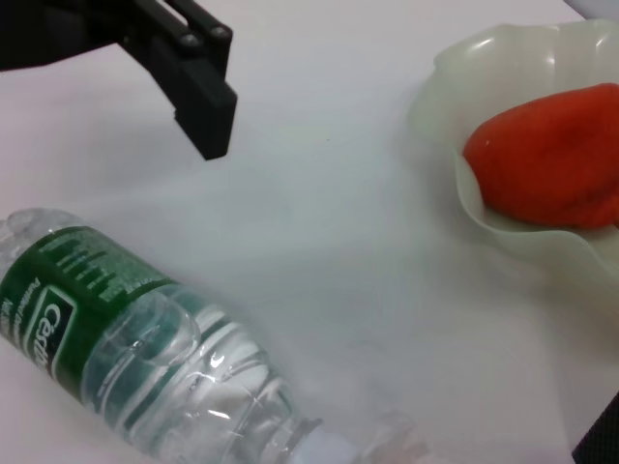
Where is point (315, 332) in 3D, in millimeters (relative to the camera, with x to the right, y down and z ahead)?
(0, 47, 283)

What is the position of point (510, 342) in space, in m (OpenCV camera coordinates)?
(0.092, 0.052, 0.281)

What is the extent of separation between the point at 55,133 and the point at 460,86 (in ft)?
0.85

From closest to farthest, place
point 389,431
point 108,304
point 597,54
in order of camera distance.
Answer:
1. point 108,304
2. point 389,431
3. point 597,54

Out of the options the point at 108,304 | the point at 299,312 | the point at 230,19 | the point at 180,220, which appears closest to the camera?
the point at 108,304

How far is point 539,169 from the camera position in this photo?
0.972ft

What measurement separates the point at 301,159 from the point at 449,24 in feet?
0.70

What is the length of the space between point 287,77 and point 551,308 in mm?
249

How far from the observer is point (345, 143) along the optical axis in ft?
1.26

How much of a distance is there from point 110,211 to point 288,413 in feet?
0.60

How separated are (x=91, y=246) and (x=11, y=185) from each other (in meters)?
0.14

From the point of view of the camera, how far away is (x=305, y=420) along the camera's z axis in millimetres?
213

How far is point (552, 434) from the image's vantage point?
0.25 metres

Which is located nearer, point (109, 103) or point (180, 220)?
point (180, 220)

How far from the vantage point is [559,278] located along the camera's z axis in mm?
307

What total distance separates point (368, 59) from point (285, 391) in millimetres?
308

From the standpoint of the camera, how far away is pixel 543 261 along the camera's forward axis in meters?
0.31

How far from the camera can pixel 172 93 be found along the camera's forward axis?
174mm

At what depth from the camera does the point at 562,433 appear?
25.0 centimetres

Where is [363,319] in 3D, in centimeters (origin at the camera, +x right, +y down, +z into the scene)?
(2.3, 4.2, 28.9)

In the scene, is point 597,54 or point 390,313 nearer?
point 390,313

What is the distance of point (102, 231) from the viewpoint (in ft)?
1.07

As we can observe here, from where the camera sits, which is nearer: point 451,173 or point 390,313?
point 390,313
